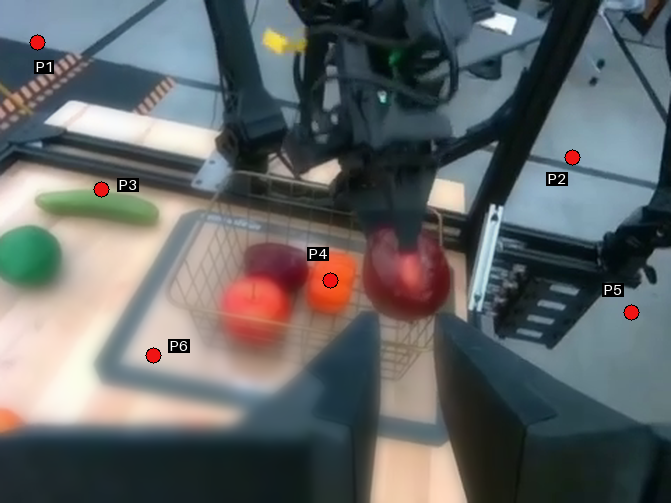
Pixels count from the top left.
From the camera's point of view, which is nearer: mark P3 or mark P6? mark P6
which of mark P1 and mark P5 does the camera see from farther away mark P1
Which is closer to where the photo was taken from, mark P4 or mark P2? mark P4
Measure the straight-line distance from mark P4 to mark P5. 174 centimetres
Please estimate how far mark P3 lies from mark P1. 255 centimetres
